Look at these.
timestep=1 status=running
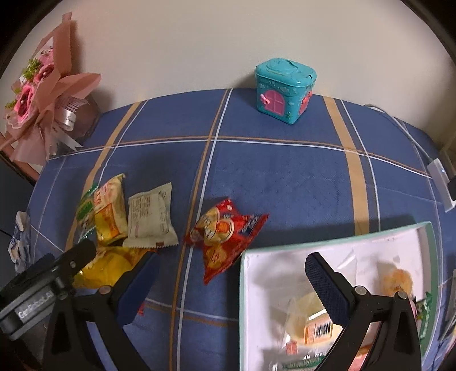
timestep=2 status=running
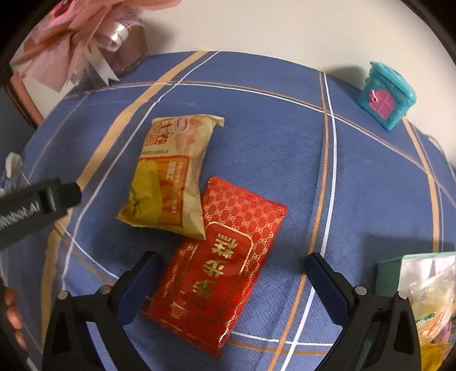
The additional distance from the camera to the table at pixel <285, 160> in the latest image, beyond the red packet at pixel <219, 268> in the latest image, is 3.8 cm.
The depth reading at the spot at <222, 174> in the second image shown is 13.2 cm.
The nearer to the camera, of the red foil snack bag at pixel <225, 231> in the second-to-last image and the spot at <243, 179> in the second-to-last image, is the red foil snack bag at pixel <225, 231> in the second-to-last image.
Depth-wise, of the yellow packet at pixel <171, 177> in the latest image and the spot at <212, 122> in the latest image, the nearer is the yellow packet at pixel <171, 177> in the latest image.
